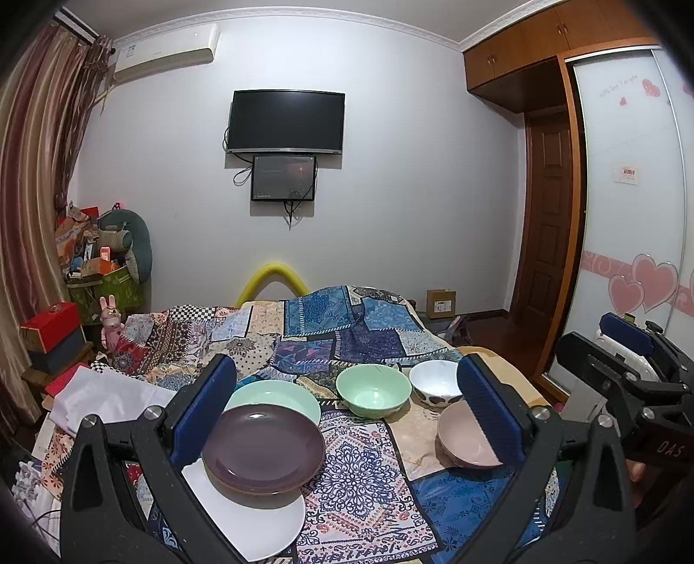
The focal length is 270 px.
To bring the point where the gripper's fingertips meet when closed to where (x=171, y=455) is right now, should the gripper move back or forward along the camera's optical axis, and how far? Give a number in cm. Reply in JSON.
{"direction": "back", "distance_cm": 7.7}

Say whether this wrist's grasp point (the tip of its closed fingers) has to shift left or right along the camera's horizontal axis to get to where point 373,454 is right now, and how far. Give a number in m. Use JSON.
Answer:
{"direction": "right", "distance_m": 0.040}

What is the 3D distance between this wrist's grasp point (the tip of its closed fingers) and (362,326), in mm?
768

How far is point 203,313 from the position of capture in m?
1.023

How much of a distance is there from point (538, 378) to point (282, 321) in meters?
1.505

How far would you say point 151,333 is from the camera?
0.847 metres

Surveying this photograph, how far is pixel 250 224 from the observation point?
1608 millimetres

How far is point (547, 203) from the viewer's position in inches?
67.78

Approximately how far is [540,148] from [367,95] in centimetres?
158.5

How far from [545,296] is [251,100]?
2.644 meters

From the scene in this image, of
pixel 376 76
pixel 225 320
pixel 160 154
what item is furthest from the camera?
pixel 376 76

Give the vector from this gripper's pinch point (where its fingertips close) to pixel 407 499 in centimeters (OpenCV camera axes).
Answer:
(8.3, 27.0, 14.1)

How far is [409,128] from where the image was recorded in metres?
1.673

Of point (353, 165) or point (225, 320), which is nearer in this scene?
point (225, 320)

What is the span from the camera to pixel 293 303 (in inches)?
41.09

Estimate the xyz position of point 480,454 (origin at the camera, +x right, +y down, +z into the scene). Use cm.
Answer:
(22.4, 29.3, 33.9)

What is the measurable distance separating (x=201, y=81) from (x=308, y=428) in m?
2.045

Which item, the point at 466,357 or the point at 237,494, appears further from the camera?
the point at 237,494

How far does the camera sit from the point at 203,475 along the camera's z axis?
0.275 metres

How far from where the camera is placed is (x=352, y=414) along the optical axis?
17.87 inches

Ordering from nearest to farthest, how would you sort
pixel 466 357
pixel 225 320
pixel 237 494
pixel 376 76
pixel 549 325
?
pixel 466 357, pixel 237 494, pixel 225 320, pixel 376 76, pixel 549 325

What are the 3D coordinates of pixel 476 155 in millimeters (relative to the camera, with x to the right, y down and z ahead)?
(1068, -1039, 1852)

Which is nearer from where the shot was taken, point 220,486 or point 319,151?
point 220,486

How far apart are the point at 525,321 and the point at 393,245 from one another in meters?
1.442

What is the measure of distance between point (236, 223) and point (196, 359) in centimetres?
101.0

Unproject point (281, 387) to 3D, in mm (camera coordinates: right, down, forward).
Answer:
(-141, 225, 517)

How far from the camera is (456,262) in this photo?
2.063 metres
